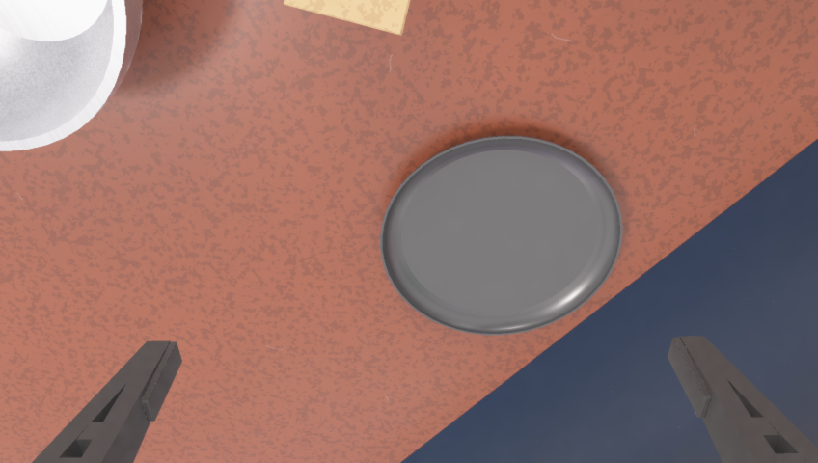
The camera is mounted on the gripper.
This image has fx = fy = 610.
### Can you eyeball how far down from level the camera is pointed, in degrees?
57

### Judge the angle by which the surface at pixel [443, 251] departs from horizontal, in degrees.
0

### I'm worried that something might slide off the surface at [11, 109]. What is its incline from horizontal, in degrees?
71

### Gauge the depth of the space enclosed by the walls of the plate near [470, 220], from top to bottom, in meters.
0.009

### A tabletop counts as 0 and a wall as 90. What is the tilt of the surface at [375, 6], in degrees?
0

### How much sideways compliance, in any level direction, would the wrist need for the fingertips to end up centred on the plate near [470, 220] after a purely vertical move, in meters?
0.126

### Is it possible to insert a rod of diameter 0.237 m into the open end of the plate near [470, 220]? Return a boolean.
false

